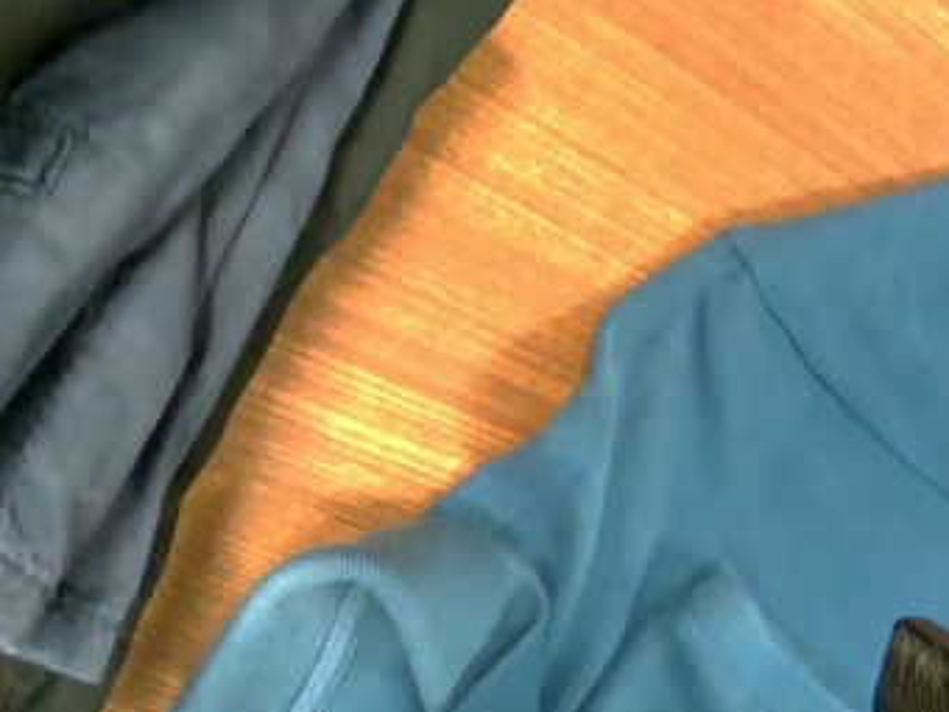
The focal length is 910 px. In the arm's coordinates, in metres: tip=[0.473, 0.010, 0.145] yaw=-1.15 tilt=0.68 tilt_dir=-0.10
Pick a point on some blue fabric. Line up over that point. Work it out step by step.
Blue fabric: pixel (877, 436)
Spot straight below the gripper: (225, 533)
Error right in the picture ≈ 0.225 m
Error up in the picture ≈ 0.028 m
Picture right, in the arm's axes = (cos(yaw), sin(yaw)) = (cos(-1.15), sin(-1.15)) = (0.408, -0.913)
Picture up, in the arm's axes = (-sin(yaw), cos(yaw)) = (0.913, 0.408)
Move = error right · picture right + error up · picture up = 0.225 · (0.408, -0.913) + 0.028 · (0.913, 0.408) = (0.117, -0.194) m
New position = tip + move = (0.473, 0.010) + (0.117, -0.194) = (0.590, -0.184) m
Distance to move = √(0.117² + (-0.194)²) = 0.227 m
Already lined up (within 0.02 m)? 0.227 ≥ 0.02, so no
